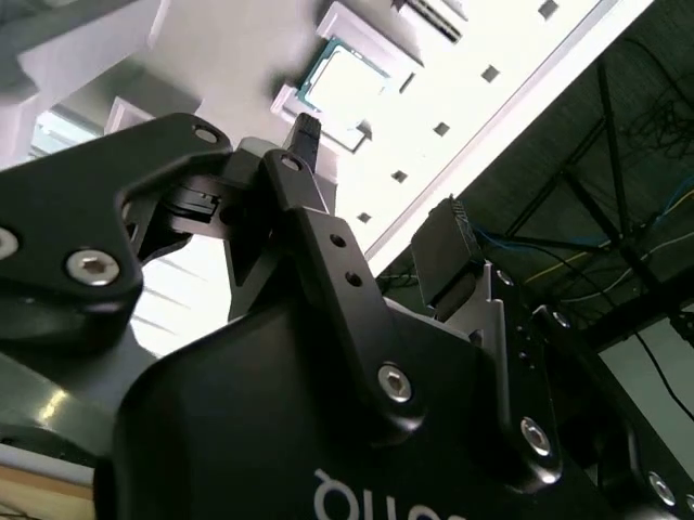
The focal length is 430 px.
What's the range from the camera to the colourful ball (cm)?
No colourful ball visible.

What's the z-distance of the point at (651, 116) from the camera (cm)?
110.1

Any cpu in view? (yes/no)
Yes.

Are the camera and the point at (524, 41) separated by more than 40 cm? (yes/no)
No.

